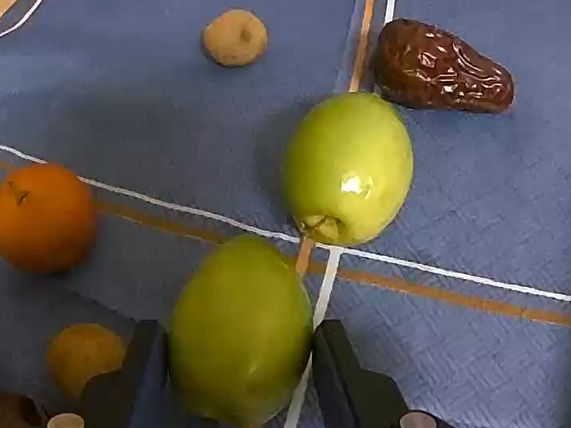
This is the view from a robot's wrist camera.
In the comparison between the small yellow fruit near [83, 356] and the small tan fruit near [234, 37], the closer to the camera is the small yellow fruit.
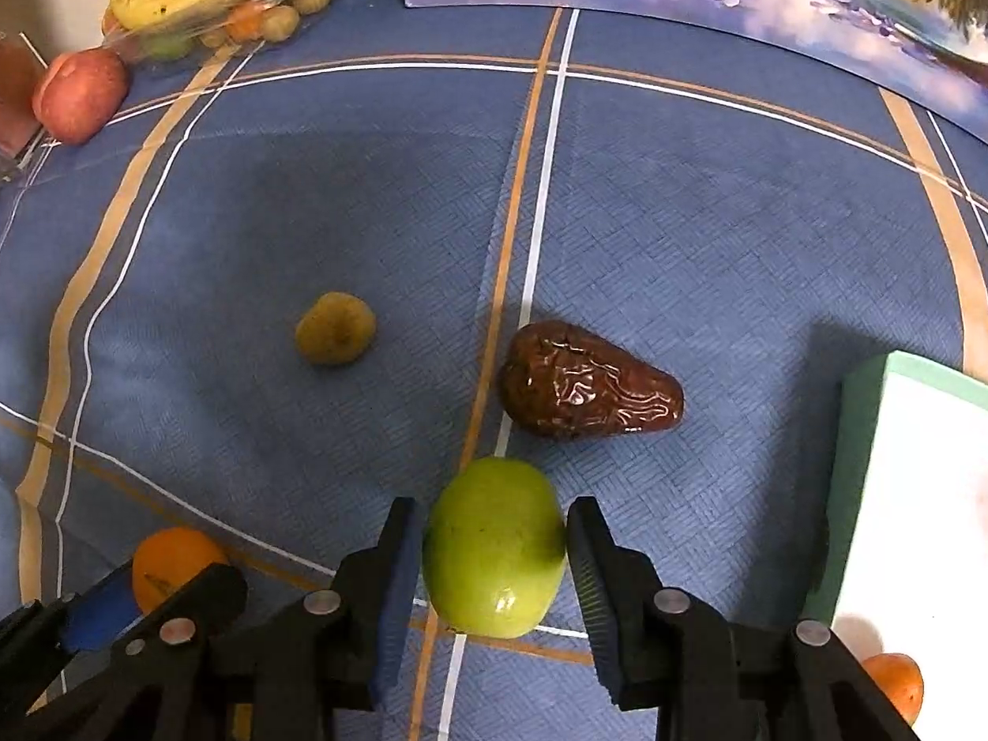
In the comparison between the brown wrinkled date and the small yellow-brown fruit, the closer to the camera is the brown wrinkled date.
